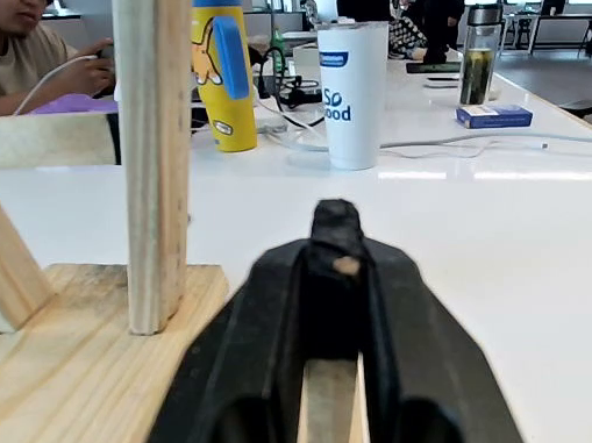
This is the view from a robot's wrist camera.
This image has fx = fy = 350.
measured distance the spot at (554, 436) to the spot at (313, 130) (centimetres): 50.4
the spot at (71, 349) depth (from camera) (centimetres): 16.8
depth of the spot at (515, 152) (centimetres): 45.0
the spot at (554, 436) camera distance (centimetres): 14.5
